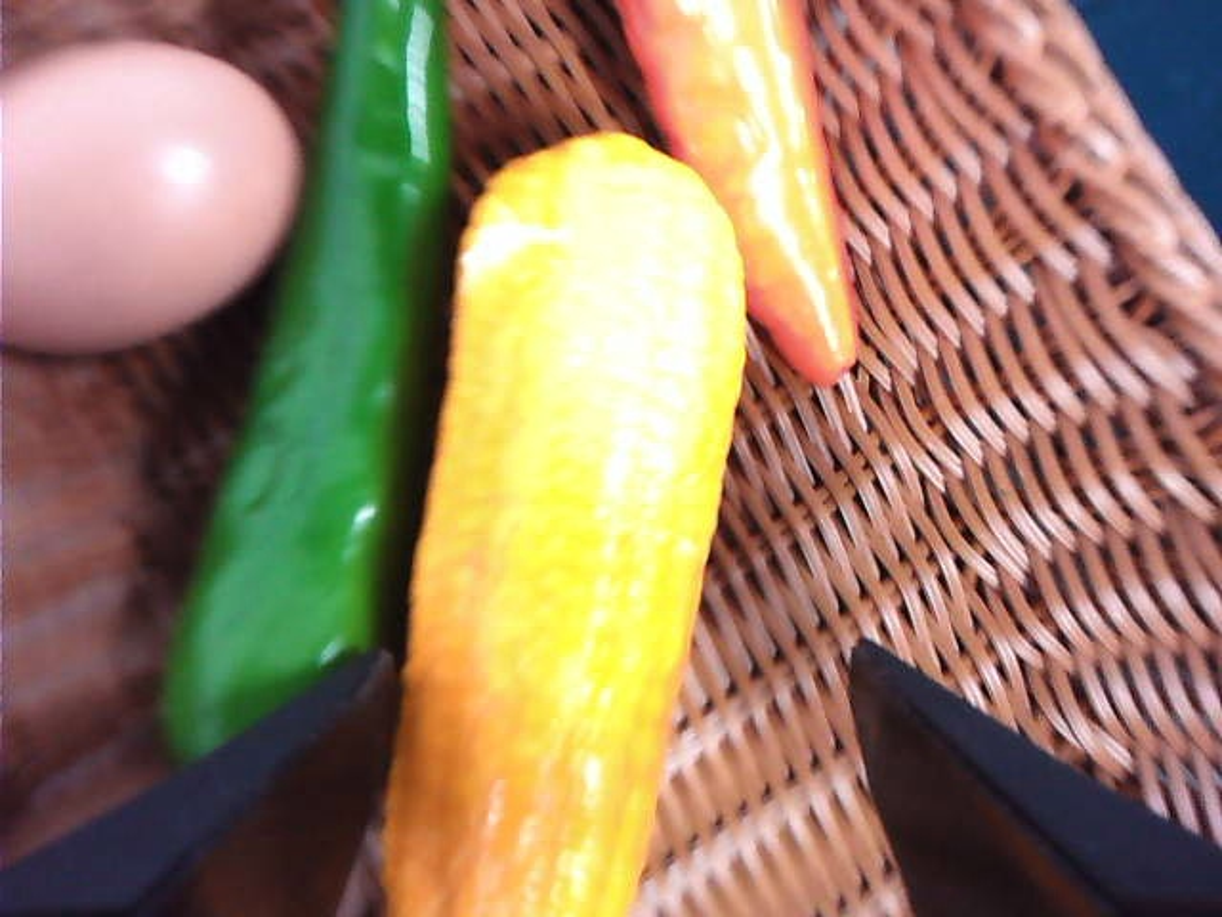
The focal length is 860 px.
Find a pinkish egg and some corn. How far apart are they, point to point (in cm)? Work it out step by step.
Pinkish egg: at (136, 191), depth: about 13.6 cm
Corn: at (575, 516), depth: about 11.8 cm
Gap in the image plane: about 8.5 cm
Depth gap = 13.6 - 11.8 = 1.8 cm
Distance = sqrt(gap in the image plane^2 + depth gap^2) = sqrt(8.5^2 + 1.8^2) = 8.7 cm
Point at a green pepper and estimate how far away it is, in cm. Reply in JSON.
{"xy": [325, 421], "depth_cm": 13.1}
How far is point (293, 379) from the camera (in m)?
0.134
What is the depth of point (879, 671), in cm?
11.0
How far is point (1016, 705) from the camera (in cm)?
16.8
